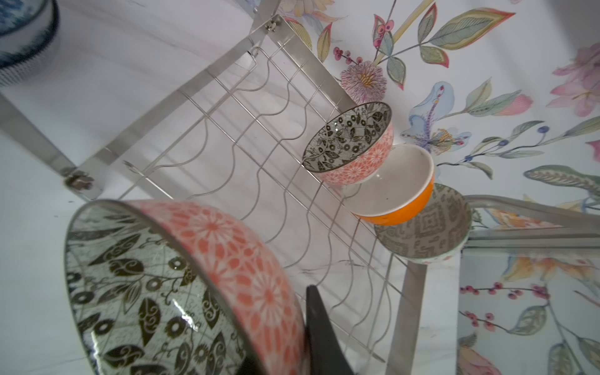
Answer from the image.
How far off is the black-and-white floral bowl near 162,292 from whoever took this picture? 108mm
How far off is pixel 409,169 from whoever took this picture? 269mm
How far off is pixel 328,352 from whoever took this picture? 60mm
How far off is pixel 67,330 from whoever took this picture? 165mm
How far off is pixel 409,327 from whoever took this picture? 266mm
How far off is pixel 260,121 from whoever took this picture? 290mm
